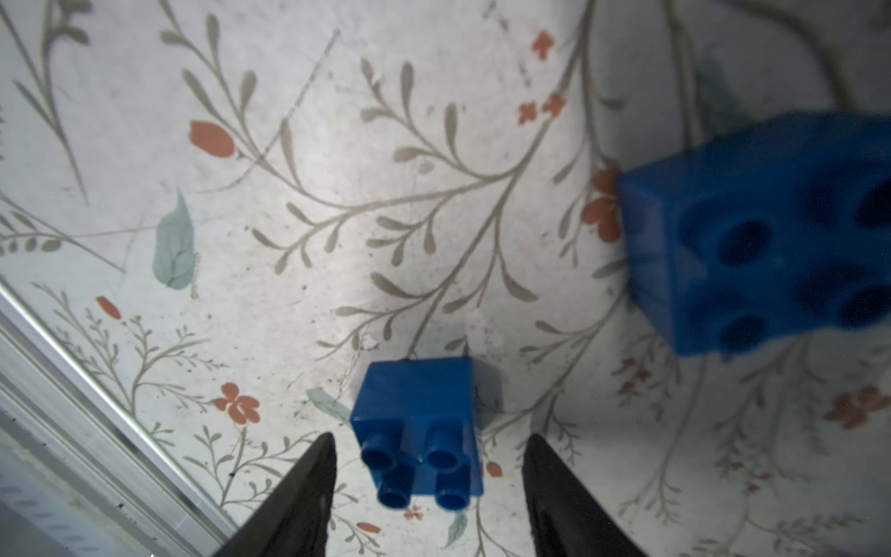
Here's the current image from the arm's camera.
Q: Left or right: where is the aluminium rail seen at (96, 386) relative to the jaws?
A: Left
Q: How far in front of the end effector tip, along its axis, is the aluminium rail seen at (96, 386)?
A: 2.4 cm
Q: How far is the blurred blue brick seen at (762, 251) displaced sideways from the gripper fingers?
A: Right: 5.0 cm
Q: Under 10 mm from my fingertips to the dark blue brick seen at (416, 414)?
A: No
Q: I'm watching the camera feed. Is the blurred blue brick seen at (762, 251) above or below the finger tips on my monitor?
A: Above
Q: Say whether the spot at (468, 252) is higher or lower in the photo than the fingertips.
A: Higher
